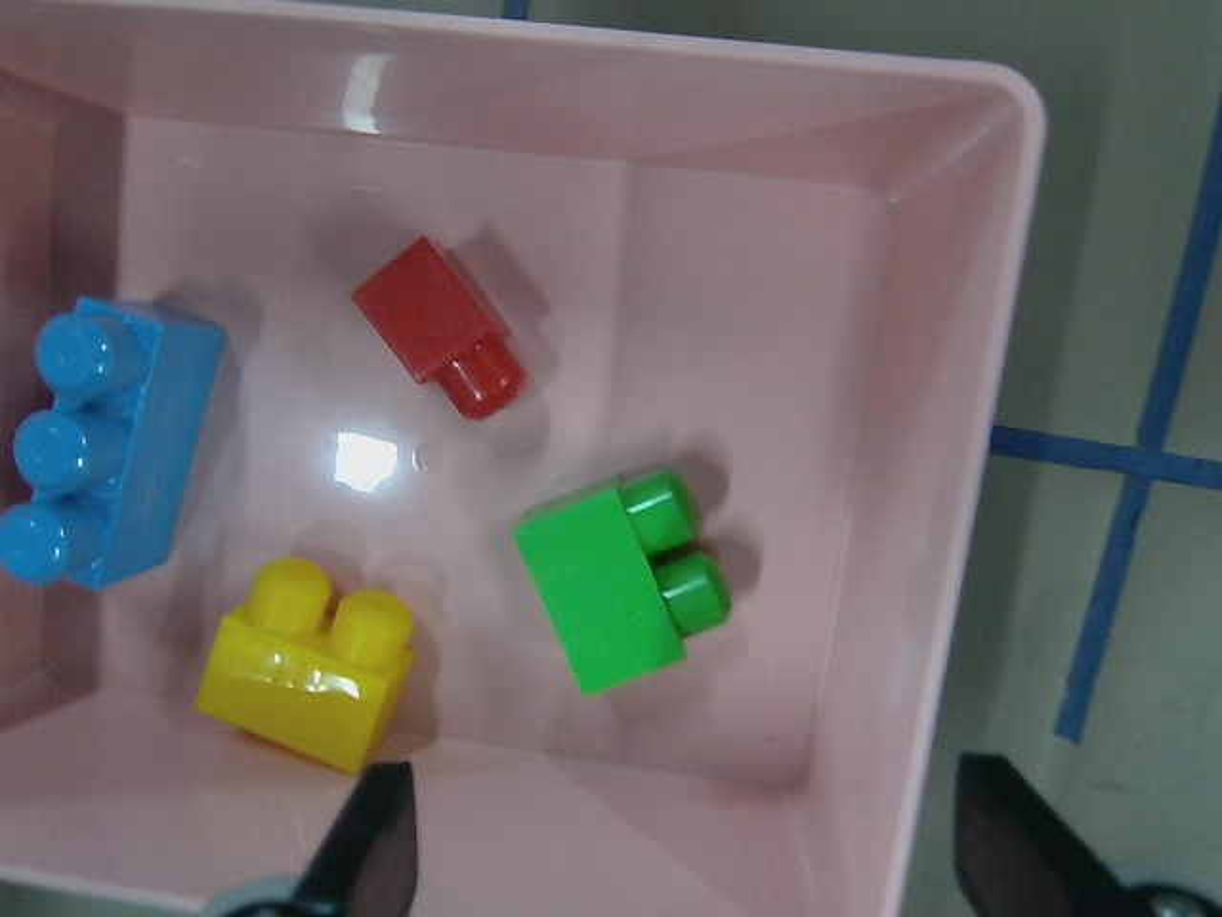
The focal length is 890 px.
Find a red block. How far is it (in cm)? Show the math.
Location: (426, 310)
Edges: (390, 264), (503, 405)
Size in pixels = sqrt((503 - 390)^2 + (405 - 264)^2) = 181 px
Real size: about 5.9 cm
Depth = focal length * real size / size in pixels = 890 * 5.9 / 181 = 29.0 cm
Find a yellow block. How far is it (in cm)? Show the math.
Location: (312, 686)
Edges: (222, 624), (398, 695)
Size in pixels = sqrt((398 - 222)^2 + (695 - 624)^2) = 190 px
Real size: about 6.8 cm
Depth = focal length * real size / size in pixels = 890 * 6.8 / 190 = 31.9 cm
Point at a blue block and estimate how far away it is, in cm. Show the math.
Location: (128, 367)
Edges: (70, 580), (139, 304)
Size in pixels = sqrt((139 - 70)^2 + (580 - 304)^2) = 284 px
Real size: about 9.8 cm
Depth = focal length * real size / size in pixels = 890 * 9.8 / 284 = 30.7 cm
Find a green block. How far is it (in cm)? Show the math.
Location: (621, 612)
Edges: (592, 491), (660, 666)
Size in pixels = sqrt((660 - 592)^2 + (666 - 491)^2) = 188 px
Real size: about 6.4 cm
Depth = focal length * real size / size in pixels = 890 * 6.4 / 188 = 30.3 cm
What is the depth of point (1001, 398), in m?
0.319
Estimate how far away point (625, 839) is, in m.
0.298
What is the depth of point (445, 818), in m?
0.292
